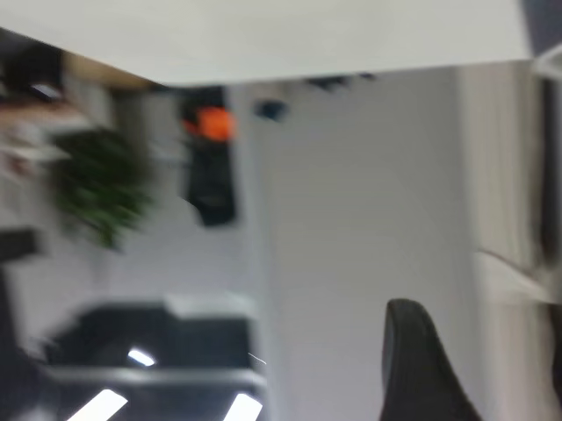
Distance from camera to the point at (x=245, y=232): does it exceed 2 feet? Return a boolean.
True
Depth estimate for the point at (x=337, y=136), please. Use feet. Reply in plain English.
It's 5.0 feet away.
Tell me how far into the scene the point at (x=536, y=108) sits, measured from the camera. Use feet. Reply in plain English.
It's 3.7 feet away.
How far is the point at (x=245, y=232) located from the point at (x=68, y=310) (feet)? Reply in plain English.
Straight line: 8.1 feet.
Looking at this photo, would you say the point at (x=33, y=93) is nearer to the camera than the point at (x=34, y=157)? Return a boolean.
True
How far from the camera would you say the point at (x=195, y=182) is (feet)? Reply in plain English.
Estimated at 12.6 feet.
